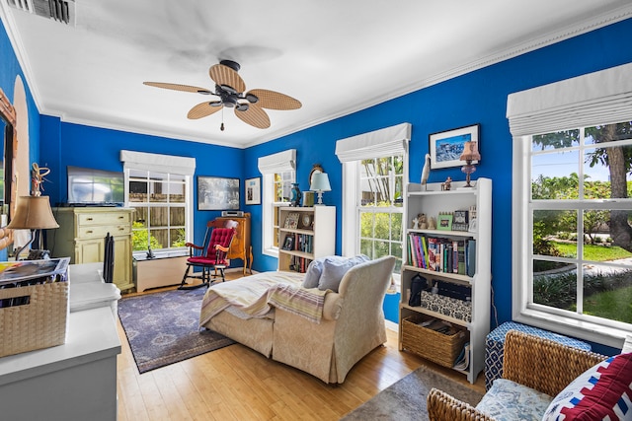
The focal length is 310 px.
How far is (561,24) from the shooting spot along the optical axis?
2.08 metres

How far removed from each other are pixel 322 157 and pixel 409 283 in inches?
84.1

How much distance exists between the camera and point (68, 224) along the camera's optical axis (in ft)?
13.4

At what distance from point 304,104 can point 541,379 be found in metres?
3.33

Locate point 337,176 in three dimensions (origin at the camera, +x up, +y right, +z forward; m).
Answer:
(0.44, 0.28, 4.01)

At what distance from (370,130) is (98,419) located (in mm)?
3325

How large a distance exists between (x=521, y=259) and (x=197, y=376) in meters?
2.70

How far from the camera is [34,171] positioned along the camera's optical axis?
11.3 ft

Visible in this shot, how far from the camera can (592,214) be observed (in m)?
2.19

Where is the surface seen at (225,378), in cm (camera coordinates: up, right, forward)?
(-130, -70, 237)

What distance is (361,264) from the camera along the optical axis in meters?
2.31

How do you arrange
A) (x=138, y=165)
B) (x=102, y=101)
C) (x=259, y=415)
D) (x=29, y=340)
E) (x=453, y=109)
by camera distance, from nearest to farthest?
(x=29, y=340), (x=259, y=415), (x=453, y=109), (x=102, y=101), (x=138, y=165)

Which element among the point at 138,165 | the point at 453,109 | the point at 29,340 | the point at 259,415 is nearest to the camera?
the point at 29,340

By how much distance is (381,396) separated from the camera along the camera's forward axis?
2.15 m

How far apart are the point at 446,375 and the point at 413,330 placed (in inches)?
15.9

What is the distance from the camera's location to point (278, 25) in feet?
6.97

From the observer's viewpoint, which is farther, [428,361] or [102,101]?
[102,101]

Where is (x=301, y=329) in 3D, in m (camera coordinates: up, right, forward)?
(-0.93, -0.11, 2.38)

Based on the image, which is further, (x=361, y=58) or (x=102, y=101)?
(x=102, y=101)

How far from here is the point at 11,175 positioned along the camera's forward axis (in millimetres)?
2154

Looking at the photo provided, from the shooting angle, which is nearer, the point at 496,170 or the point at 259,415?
the point at 259,415

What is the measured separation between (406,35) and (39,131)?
4.65m

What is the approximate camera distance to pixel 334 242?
404 cm
